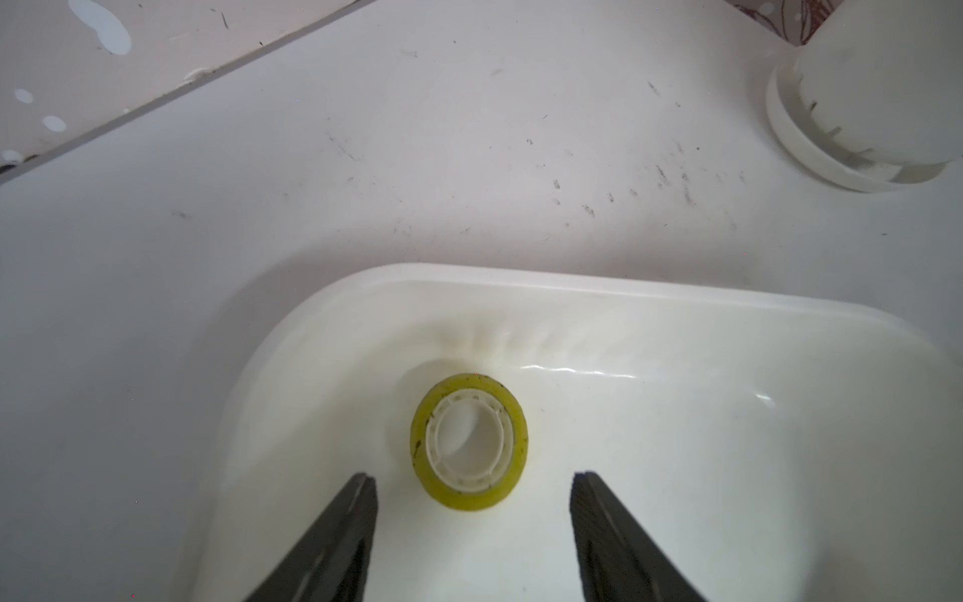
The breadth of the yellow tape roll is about 2 inches.
